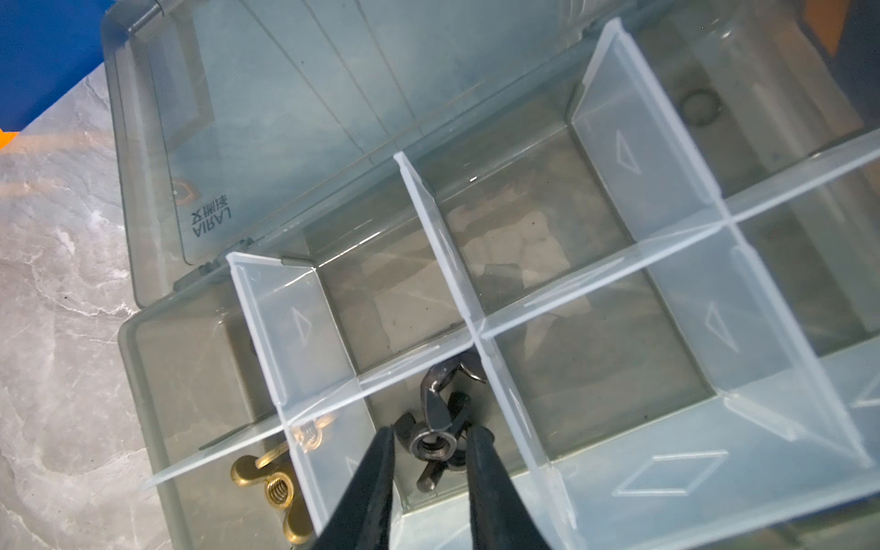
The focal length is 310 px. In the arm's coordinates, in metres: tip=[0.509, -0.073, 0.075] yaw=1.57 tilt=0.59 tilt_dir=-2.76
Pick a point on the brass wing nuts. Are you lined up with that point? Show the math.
Brass wing nuts: at (276, 480)
Going straight down, the gripper lands at: (448, 401)
Error right in the image ≈ -0.090 m
Error up in the image ≈ -0.046 m
Image right, in the arm's axes = (cos(yaw), sin(yaw)) = (cos(1.57), sin(1.57)) = (0.001, 1.000)
Image up, in the arm's axes = (-sin(yaw), cos(yaw)) = (-1.000, 0.001)
Move = error right · image right + error up · image up = -0.090 · (0.001, 1.000) + (-0.046) · (-1.000, 0.001) = (0.046, -0.090) m
Goal = tip + move = (0.509, -0.073) + (0.046, -0.090) = (0.555, -0.163) m
Length of the move = √(0.046² + (-0.090)²) = 0.101 m
Lined up (within 0.02 m)? 0.101 ≥ 0.02, so no
